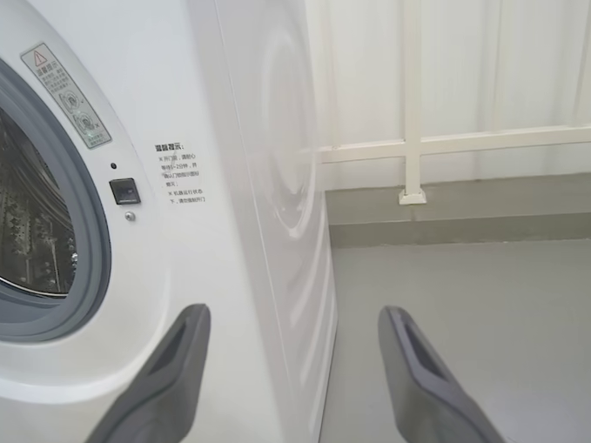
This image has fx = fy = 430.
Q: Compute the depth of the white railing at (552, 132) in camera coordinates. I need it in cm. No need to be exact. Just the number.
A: 115
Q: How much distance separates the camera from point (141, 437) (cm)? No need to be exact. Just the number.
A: 7
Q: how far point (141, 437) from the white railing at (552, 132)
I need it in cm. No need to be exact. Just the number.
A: 131
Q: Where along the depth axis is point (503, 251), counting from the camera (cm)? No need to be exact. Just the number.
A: 108
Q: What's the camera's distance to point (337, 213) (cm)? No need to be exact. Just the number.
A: 127
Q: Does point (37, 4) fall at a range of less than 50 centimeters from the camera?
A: yes
